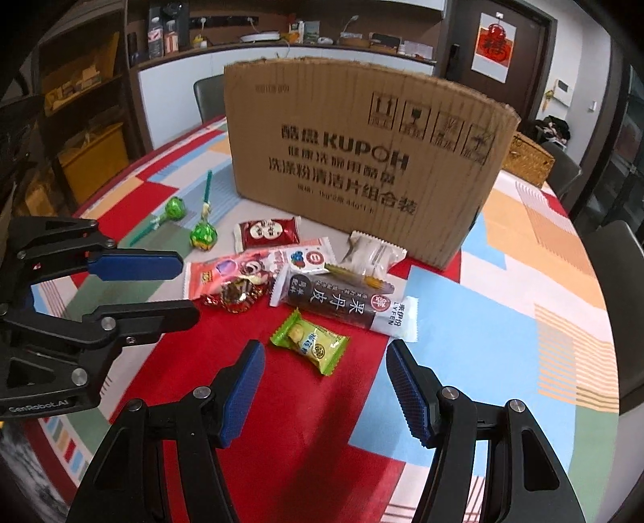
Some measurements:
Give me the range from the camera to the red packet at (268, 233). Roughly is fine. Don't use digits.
twenty centimetres
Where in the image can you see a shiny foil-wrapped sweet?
(238, 296)
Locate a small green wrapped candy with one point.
(309, 341)
